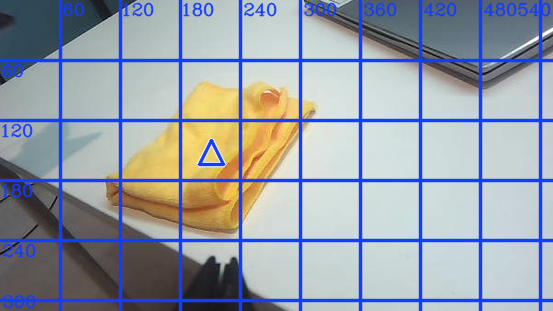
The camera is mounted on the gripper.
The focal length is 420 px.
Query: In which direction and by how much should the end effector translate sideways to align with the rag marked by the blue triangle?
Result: left: 0.039 m
